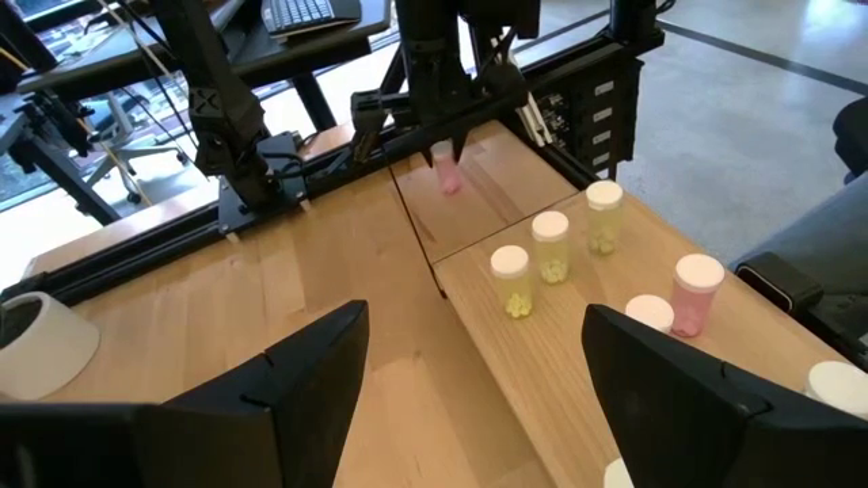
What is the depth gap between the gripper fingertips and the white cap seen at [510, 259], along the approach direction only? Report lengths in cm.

about 19.7 centimeters

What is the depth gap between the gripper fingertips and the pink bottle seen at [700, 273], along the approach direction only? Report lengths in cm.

about 15.1 centimeters

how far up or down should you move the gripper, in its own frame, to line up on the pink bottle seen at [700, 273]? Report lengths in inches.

down by 2.0 inches

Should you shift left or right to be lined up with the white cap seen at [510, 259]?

right

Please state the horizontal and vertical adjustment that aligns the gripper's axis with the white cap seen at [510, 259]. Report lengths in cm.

right by 4.1 centimeters / down by 5.9 centimeters

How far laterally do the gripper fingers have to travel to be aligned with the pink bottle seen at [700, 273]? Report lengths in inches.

right by 5.9 inches

